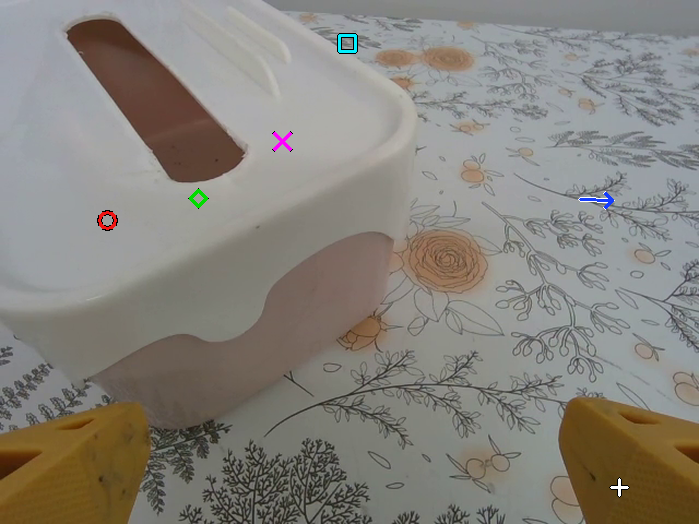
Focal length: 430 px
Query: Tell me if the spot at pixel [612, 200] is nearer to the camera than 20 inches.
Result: Yes.
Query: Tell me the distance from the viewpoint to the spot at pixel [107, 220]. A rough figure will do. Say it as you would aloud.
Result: Four inches.
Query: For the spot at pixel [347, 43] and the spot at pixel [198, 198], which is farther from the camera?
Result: The spot at pixel [347, 43].
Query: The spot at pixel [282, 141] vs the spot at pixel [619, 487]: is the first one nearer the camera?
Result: No.
